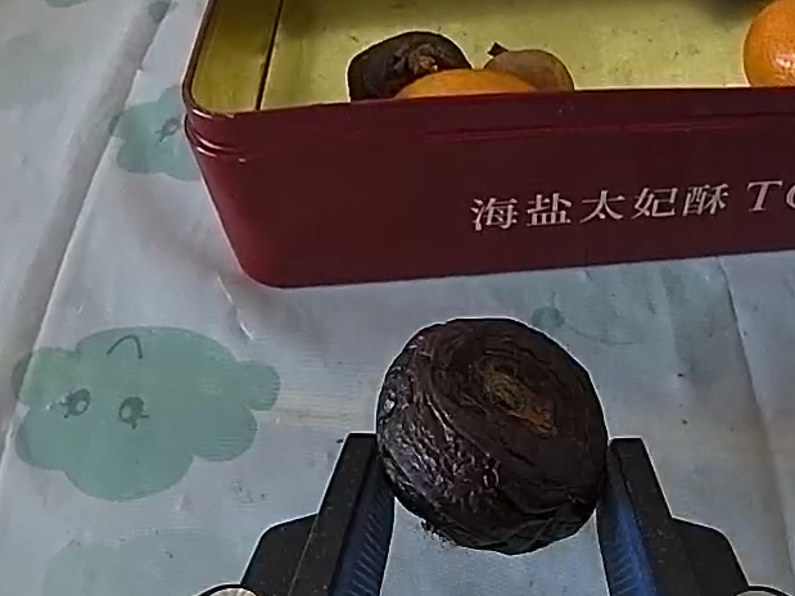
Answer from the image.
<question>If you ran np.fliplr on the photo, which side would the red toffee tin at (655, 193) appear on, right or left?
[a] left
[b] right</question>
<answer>a</answer>
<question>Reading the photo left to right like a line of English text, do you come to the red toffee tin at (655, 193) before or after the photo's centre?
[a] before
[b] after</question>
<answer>b</answer>
